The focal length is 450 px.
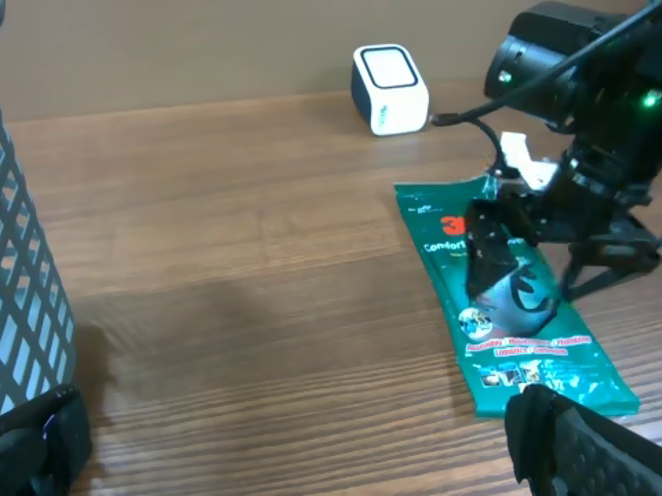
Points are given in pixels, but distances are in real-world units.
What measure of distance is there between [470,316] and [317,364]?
14.9 centimetres

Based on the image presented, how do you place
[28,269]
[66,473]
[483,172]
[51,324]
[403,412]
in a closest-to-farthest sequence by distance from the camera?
[66,473]
[28,269]
[51,324]
[403,412]
[483,172]

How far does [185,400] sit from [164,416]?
0.02 metres

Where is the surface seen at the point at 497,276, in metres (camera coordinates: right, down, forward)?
(0.128, 0.022, 0.355)

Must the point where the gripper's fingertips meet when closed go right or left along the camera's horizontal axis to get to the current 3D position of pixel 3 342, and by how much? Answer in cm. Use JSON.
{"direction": "left", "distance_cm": 17.6}

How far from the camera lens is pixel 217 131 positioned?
64.7cm

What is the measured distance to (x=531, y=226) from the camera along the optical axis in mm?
334

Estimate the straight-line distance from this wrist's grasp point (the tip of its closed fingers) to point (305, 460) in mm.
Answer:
270

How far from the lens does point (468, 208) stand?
0.38m

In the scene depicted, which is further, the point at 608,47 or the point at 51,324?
the point at 51,324

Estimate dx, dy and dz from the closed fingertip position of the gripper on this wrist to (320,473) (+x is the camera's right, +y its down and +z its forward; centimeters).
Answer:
(-0.1, 13.2, 23.3)

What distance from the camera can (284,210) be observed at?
0.53m

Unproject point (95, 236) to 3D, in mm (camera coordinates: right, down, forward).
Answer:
(-263, -13, 485)

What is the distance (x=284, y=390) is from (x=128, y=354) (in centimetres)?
14.2

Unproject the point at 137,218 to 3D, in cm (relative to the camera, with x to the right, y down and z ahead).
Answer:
(-22.6, -3.4, 50.9)

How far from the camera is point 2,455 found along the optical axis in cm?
6.7

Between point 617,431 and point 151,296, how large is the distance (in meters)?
0.42

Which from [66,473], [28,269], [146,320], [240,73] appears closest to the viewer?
[66,473]

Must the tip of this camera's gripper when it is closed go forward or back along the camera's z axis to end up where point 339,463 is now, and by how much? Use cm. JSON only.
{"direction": "forward", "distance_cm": 23.9}

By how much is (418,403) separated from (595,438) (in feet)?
1.03

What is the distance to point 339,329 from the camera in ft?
1.37

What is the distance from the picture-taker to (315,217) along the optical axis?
1.734 ft

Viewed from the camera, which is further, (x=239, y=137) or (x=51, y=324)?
(x=239, y=137)

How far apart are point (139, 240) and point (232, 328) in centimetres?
16.3

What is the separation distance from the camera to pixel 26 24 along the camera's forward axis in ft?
1.87

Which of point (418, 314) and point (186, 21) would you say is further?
point (186, 21)

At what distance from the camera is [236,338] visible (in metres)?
0.40
